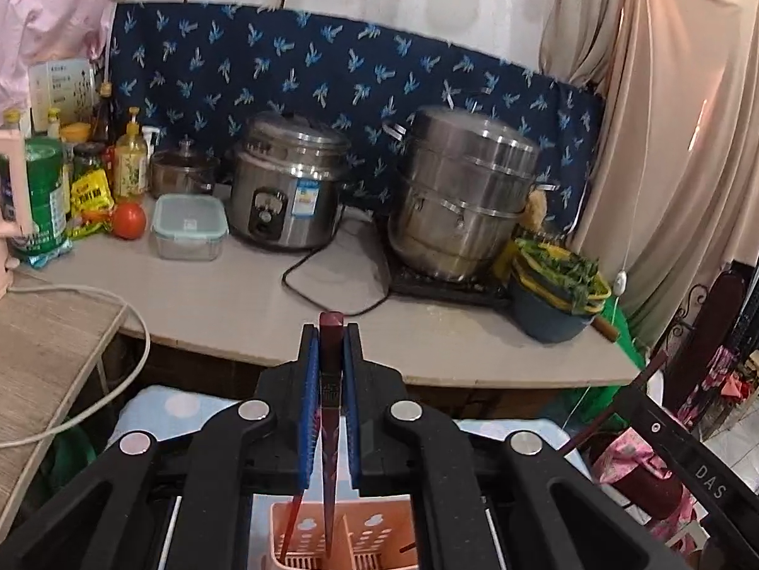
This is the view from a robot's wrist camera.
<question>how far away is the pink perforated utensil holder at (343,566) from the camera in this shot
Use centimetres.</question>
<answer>22.8 cm, roughly.</answer>
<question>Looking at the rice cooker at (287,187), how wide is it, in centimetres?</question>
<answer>About 22.6 cm.</answer>
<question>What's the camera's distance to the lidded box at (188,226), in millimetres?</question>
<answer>698 mm or so.</answer>
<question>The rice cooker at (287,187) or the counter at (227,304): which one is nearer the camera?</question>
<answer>The counter is the nearer one.</answer>
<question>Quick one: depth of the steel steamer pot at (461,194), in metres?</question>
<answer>0.681 m, roughly.</answer>
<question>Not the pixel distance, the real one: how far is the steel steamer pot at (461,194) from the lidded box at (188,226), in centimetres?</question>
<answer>It's about 51.2 cm.</answer>
